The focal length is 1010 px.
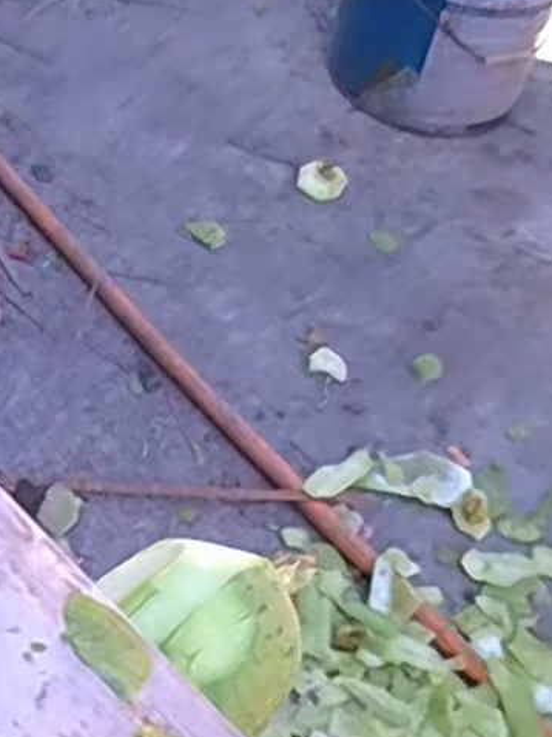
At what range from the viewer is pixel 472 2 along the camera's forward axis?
1289mm

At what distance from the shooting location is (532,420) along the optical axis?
1140 millimetres

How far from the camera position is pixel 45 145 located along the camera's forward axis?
1320 millimetres

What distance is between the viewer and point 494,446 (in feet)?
3.60

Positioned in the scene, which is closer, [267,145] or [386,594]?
[386,594]

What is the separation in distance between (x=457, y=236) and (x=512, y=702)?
63.5 centimetres

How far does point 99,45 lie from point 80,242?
0.43m

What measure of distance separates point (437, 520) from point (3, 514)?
76.6 centimetres

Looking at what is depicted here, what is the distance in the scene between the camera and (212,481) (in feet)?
3.29

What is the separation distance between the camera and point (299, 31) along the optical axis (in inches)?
62.00

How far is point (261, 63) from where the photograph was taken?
1.50 m

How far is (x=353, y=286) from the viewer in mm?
1231

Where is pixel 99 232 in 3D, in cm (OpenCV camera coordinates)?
(-21.2, -16.2, 122.2)

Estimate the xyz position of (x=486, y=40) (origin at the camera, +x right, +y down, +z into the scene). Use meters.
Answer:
(0.262, -0.406, 1.331)

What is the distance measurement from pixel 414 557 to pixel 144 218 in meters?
0.55

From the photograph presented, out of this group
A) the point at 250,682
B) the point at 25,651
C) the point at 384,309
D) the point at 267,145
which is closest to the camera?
the point at 25,651

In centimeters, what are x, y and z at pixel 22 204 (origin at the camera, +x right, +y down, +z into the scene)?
(-30.4, -19.5, 121.9)

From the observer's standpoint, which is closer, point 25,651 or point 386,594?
point 25,651

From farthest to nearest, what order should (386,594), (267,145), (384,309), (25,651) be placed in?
(267,145) → (384,309) → (386,594) → (25,651)

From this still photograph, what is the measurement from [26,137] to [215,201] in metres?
0.26

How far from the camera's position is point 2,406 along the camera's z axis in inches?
40.57

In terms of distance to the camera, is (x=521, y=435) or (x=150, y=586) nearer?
(x=150, y=586)

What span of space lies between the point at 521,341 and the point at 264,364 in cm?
31.3
